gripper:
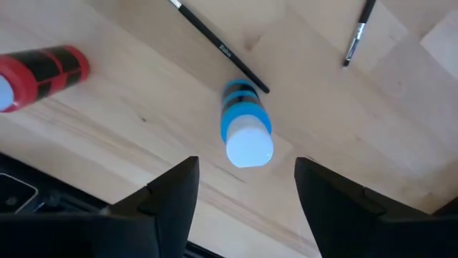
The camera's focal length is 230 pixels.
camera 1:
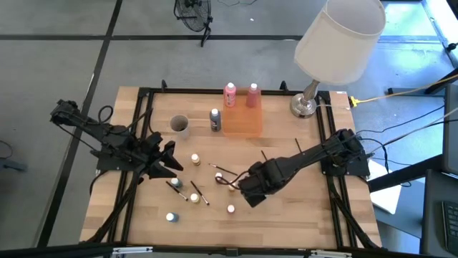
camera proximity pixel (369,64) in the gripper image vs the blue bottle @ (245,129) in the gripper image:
the blue bottle @ (245,129) in the gripper image
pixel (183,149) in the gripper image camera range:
10 in
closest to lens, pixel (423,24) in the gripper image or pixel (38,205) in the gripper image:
pixel (423,24) in the gripper image
